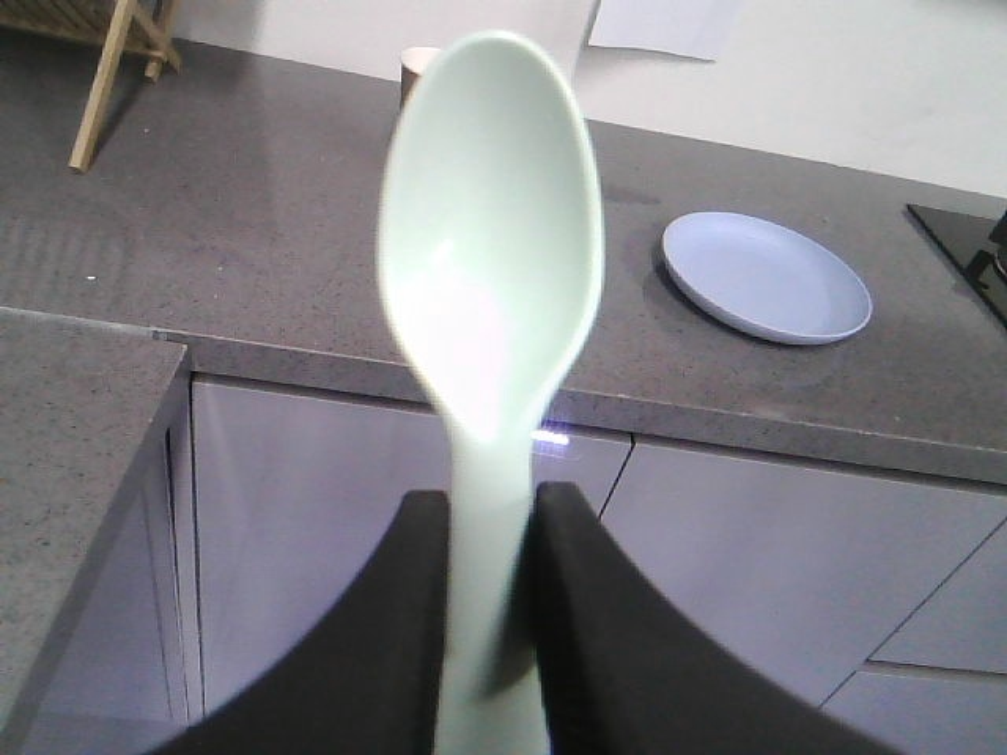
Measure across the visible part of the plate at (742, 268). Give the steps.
Physical size ~ 22.1 cm
Edge pixels: (665, 230), (861, 327)
Size in the image = sqrt((861 - 665)**2 + (327 - 230)**2) = 219 px
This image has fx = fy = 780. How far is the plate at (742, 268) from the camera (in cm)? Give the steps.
Depth = focal length * physical size / size in the image = 780 * 22.1 / 219 = 78.7 cm
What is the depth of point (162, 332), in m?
0.622
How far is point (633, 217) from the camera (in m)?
0.925
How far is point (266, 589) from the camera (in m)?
0.855
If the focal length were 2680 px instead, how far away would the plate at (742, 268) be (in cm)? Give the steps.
Depth = focal length * physical size / size in the image = 2680 * 22.1 / 219 = 270.4 cm
